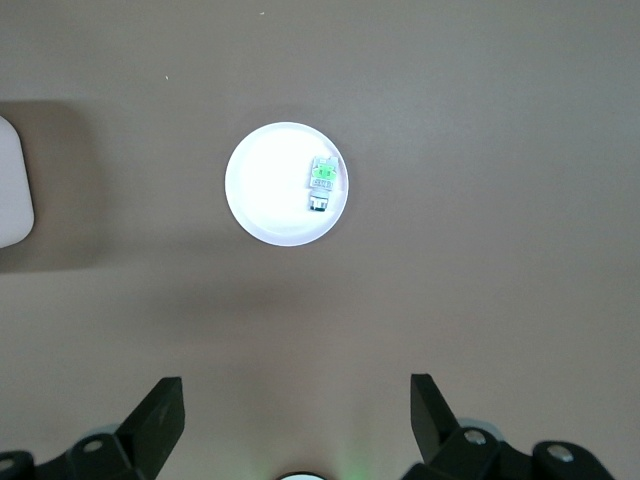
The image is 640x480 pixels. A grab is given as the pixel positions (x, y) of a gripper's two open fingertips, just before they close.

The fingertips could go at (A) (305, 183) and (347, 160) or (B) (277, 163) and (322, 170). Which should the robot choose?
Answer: A

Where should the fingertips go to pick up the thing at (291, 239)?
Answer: [[257, 123], [269, 146]]

